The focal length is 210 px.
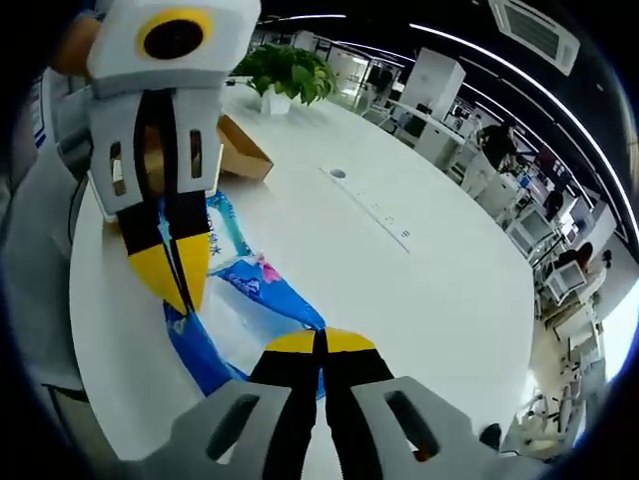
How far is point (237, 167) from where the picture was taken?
0.311m

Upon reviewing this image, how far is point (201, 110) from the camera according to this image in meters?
0.084

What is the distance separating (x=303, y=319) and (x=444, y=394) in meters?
0.264

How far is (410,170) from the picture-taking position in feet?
2.136

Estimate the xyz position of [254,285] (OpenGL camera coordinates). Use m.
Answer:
(-0.047, -0.035, -0.141)

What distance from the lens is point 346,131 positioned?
0.740m

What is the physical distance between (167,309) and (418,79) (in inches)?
234.12

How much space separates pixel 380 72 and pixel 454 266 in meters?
6.257

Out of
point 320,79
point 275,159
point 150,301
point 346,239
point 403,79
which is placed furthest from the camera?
point 403,79

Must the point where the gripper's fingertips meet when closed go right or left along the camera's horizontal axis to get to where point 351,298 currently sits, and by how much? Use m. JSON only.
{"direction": "right", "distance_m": 0.032}

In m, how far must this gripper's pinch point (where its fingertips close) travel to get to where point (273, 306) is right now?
0.043

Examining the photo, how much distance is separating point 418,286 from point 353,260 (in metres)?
0.123

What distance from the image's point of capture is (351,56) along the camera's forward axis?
14.482 ft

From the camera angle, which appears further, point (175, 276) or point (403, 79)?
point (403, 79)

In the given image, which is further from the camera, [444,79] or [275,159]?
[444,79]

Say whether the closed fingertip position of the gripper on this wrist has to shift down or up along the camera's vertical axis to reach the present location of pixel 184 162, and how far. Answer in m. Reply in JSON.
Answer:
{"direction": "up", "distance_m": 0.093}

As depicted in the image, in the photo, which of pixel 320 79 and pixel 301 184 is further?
pixel 320 79

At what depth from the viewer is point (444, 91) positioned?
3.484m

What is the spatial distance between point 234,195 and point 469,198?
2.760ft

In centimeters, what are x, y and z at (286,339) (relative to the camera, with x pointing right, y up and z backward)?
(-1.7, -5.0, -9.2)

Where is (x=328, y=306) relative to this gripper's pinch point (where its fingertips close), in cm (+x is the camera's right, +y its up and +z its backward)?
(0.0, -3.4, -13.2)

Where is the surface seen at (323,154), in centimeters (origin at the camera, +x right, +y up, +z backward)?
(1.0, 22.2, -54.3)

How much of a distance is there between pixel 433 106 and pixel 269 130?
5168 millimetres

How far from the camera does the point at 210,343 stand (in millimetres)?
99

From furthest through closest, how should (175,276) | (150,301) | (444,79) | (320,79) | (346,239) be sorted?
(444,79) > (320,79) > (346,239) > (150,301) > (175,276)

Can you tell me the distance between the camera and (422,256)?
1.220 feet

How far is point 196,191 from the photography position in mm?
95
